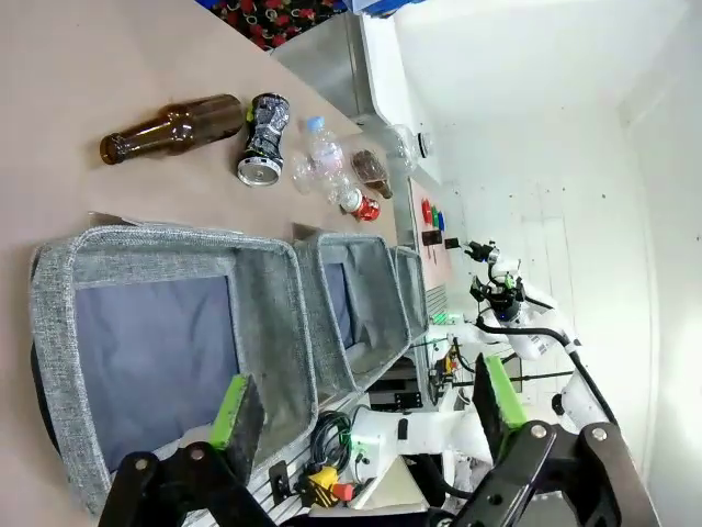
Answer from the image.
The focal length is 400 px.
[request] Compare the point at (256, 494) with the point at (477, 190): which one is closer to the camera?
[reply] the point at (256, 494)
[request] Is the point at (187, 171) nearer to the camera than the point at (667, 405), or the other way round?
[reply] the point at (187, 171)
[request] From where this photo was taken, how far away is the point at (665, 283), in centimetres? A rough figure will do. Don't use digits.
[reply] two hundred seventy-four centimetres
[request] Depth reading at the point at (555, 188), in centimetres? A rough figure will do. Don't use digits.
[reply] three hundred twenty-four centimetres
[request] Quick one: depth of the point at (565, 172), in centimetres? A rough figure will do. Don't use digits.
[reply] three hundred twenty centimetres
